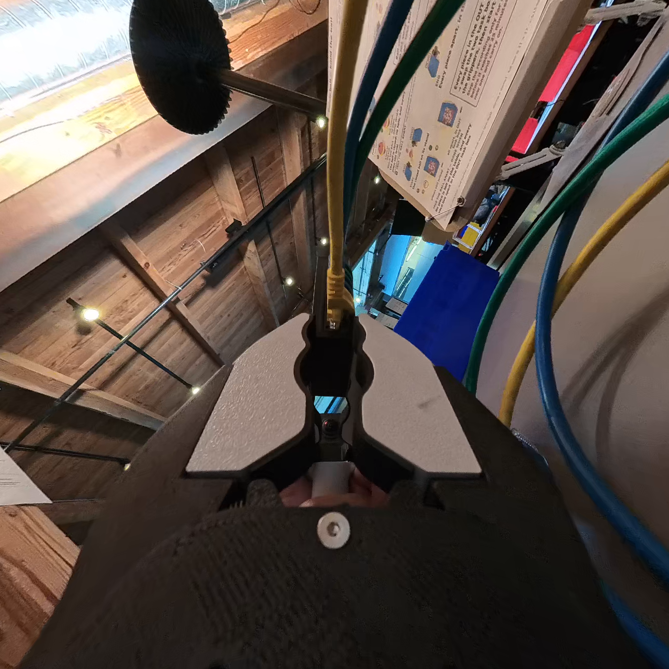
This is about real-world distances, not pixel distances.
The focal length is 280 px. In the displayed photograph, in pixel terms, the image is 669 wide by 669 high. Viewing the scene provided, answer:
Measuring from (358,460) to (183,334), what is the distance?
4288 millimetres

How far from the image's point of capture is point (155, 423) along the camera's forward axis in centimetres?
380.5

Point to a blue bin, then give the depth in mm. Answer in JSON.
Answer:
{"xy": [445, 311], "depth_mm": 397}

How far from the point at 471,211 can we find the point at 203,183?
339.1cm

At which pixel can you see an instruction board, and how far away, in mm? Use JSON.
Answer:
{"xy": [452, 108], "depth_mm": 351}

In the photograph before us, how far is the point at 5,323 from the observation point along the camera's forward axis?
2.12 m

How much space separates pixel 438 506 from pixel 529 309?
0.816 feet

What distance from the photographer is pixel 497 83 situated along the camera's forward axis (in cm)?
29.6

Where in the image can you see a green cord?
(394,83)

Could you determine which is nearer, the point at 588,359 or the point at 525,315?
the point at 588,359

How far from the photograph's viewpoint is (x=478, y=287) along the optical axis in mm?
436

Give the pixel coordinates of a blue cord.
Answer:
(369,90)

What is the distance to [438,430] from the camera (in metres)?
0.07

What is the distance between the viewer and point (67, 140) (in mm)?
1537

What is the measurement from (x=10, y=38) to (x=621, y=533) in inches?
83.14

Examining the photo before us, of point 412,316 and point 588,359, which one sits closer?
point 588,359

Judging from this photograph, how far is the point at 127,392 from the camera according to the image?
3.44m

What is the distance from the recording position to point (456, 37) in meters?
0.32

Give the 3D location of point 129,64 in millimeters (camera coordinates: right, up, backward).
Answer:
(-1198, 1576, -1637)

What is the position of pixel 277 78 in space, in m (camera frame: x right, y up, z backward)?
(-0.503, 2.273, -2.496)

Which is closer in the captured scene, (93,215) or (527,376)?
(527,376)
